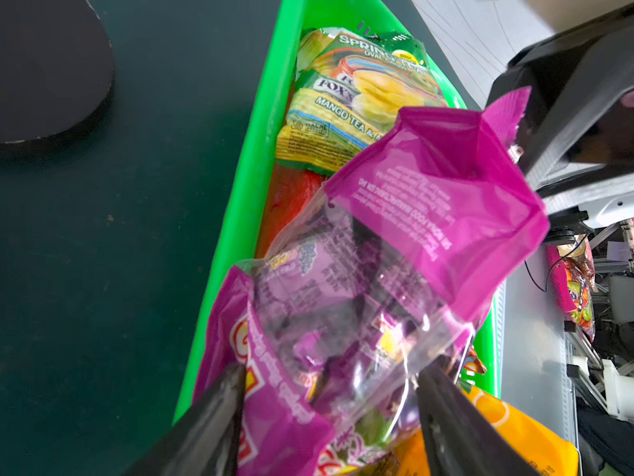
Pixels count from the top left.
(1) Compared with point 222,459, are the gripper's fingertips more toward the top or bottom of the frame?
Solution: The gripper's fingertips are nearer the top of the frame than point 222,459.
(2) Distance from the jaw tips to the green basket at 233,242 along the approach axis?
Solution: The green basket at 233,242 is 5.1 centimeters ahead.
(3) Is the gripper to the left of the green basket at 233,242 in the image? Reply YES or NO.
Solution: NO.
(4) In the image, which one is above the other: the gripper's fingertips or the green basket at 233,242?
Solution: In the image, the green basket at 233,242 is above the gripper's fingertips.
